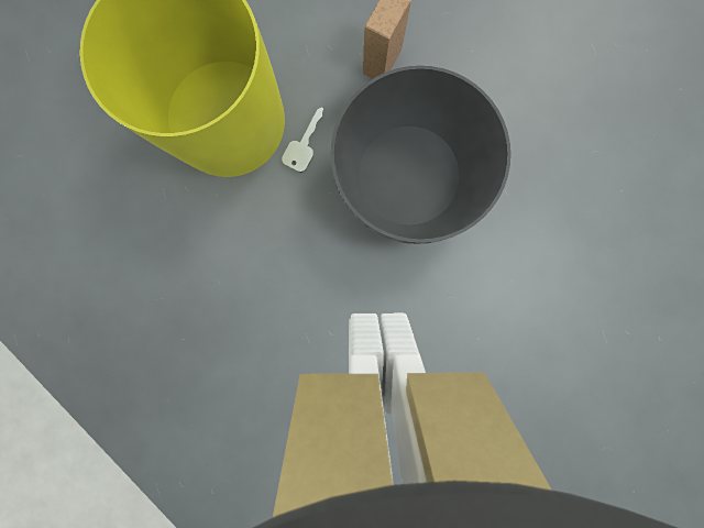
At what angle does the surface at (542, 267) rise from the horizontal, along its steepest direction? 0 deg.
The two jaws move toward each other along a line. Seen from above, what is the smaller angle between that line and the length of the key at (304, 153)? 63 deg.
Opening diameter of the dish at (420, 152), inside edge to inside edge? 12 cm.
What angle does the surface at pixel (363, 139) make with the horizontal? 52 deg.
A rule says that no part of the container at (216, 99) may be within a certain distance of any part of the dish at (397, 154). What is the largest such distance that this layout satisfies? 5 cm.
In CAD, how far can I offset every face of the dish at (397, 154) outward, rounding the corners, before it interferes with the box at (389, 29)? 2 cm.
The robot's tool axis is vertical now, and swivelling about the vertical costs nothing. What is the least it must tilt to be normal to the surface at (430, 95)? 73 deg.
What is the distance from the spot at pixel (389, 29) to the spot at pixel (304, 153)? 10 cm.
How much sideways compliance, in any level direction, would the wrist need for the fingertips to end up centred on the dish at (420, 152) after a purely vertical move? 11 cm.
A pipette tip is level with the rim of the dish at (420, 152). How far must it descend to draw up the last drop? 5 cm.
